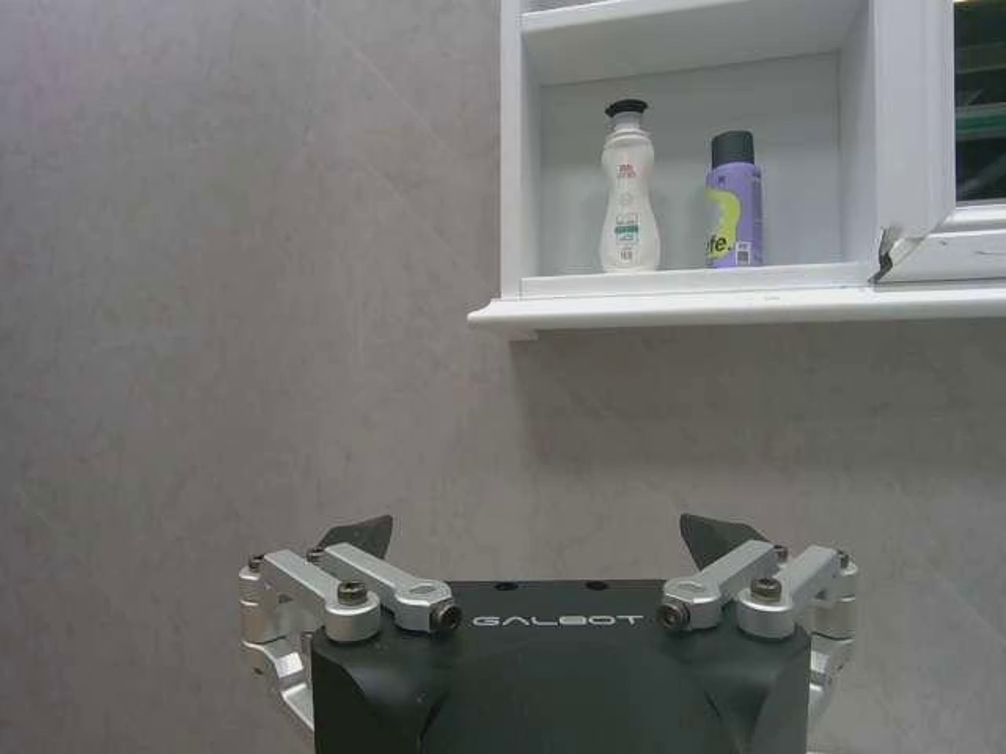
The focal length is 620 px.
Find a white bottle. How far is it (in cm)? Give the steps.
Location: (631, 236)
Opposite edges: (629, 99), (629, 270)
Apparent span = 270 - 99 = 171 px
Physical span ≈ 14.1 cm
Distance = focal length · physical span / apparent span = 620 · 14.1 / 171 = 51.1 cm
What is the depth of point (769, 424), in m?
0.538
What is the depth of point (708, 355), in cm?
55.2
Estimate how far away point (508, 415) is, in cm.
59.9
